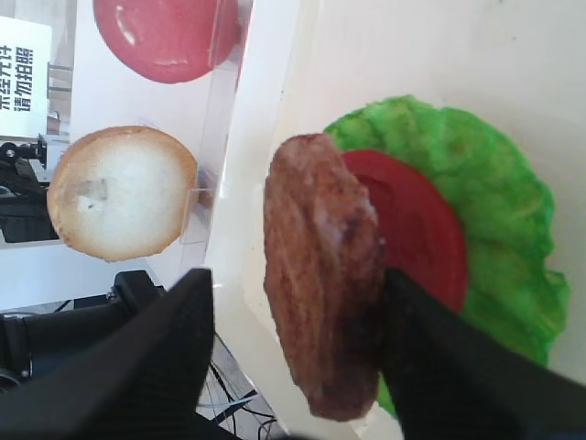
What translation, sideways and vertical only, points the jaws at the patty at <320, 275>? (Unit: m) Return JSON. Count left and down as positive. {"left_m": -0.007, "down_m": -0.010}
